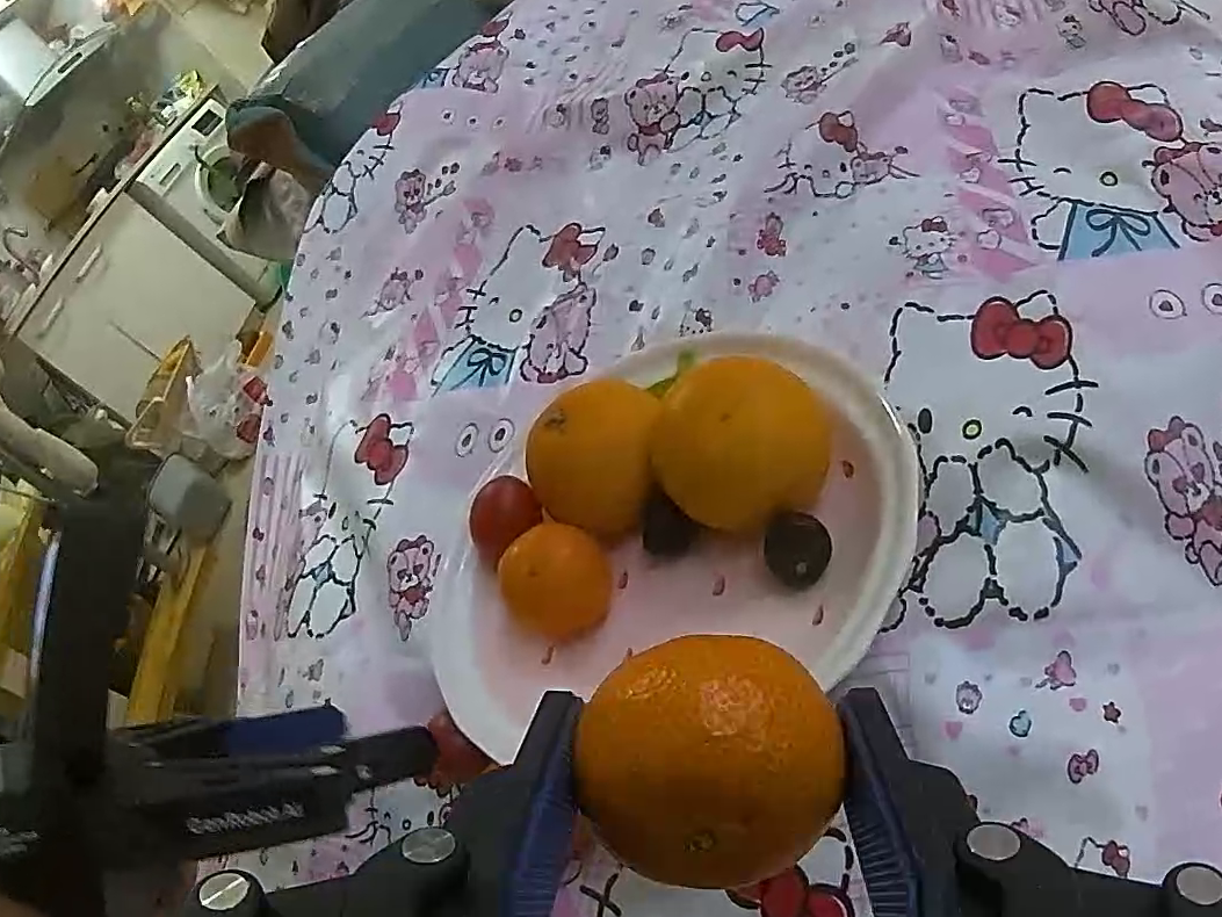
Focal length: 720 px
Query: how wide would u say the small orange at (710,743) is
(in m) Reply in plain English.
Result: Measured across, the small orange at (710,743) comes to 0.040m.
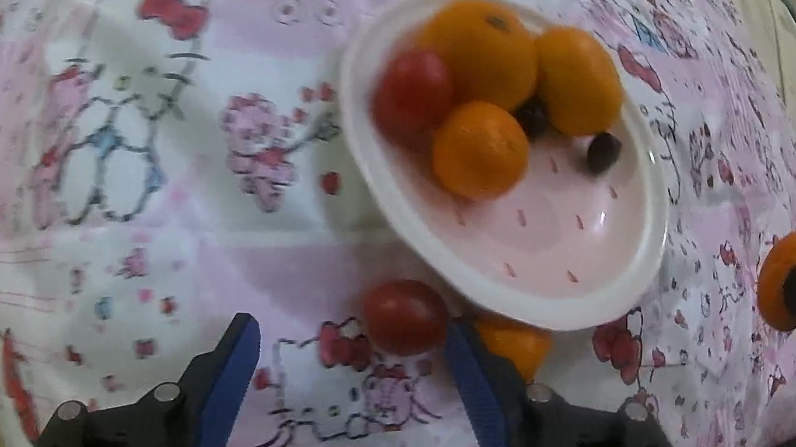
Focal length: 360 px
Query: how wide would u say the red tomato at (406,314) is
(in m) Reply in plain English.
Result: Measured across, the red tomato at (406,314) comes to 0.031m.
